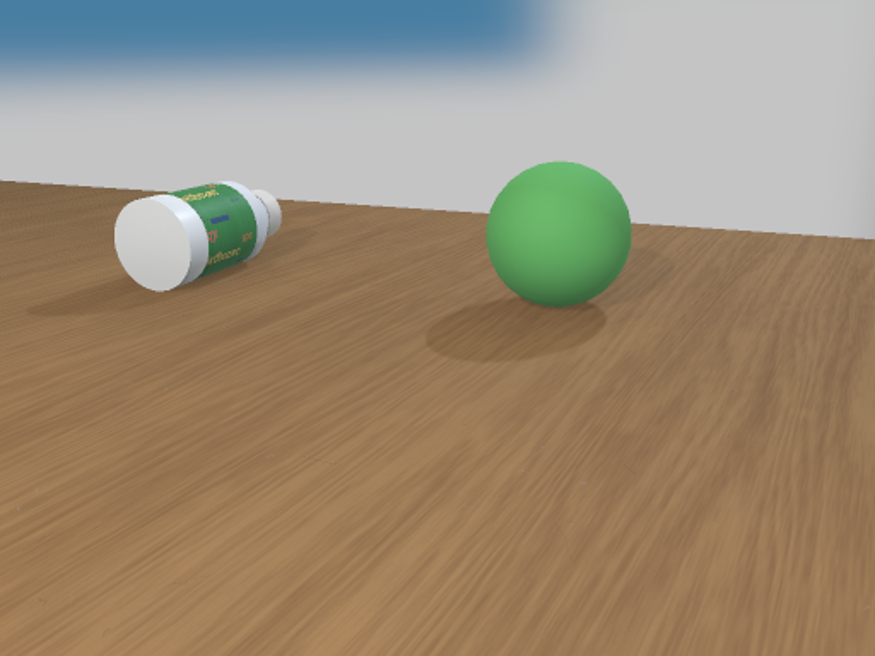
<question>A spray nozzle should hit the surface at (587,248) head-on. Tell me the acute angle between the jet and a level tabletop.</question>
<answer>about 0 deg</answer>
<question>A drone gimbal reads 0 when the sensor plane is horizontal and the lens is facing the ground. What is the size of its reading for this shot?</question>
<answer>about 72 deg</answer>
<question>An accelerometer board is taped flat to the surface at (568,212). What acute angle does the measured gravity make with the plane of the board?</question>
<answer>about 27 deg</answer>
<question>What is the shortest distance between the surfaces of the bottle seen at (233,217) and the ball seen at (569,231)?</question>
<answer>about 147 mm</answer>
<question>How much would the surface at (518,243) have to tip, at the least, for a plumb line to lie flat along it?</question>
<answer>about 2 deg</answer>
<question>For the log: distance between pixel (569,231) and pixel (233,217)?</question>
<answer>about 197 mm</answer>
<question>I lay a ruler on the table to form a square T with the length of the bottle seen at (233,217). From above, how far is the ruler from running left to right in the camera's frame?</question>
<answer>about 22 deg</answer>
